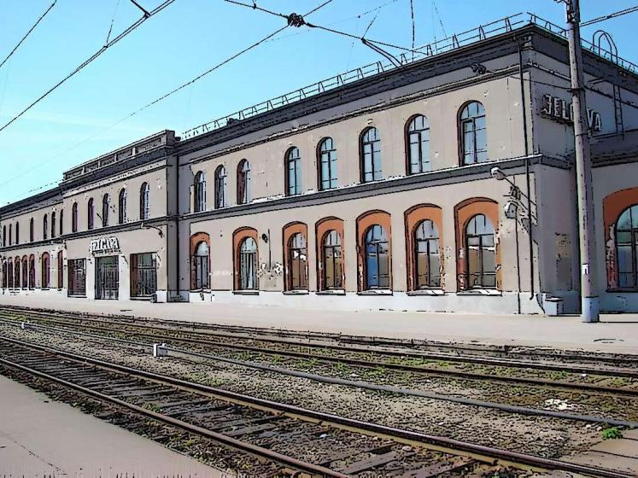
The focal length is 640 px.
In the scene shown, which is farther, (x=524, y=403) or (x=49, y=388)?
(x=49, y=388)

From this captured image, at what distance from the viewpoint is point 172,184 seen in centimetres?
4008

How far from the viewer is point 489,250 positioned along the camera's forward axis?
77.5 feet

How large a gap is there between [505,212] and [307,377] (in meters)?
15.2

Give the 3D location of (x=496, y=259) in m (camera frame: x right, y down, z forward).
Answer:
(6.43, 0.73, 23.23)

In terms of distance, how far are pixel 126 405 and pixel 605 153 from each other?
20172mm

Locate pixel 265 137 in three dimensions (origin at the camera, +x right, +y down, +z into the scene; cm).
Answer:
(-281, -527, 3321)

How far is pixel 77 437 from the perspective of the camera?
23.8ft

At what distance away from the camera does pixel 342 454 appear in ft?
20.8

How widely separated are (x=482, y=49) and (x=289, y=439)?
791 inches

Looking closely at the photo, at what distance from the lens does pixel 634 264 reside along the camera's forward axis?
22.5 metres

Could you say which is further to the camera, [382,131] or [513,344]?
[382,131]

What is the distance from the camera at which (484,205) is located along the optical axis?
2371 cm

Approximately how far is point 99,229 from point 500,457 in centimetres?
4534

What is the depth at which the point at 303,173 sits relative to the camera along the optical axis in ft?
102

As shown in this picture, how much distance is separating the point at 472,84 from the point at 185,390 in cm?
1808

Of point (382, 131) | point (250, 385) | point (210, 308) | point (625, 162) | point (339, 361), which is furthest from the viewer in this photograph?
point (210, 308)

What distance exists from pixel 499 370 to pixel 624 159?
1446 centimetres

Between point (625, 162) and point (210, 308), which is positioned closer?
point (625, 162)

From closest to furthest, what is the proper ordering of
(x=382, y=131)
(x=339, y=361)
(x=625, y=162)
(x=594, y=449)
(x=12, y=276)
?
1. (x=594, y=449)
2. (x=339, y=361)
3. (x=625, y=162)
4. (x=382, y=131)
5. (x=12, y=276)

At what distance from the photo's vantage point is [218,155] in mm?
36633

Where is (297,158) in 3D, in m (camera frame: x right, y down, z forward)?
(-1.06, -3.99, 31.55)

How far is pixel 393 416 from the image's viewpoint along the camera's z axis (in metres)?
8.04
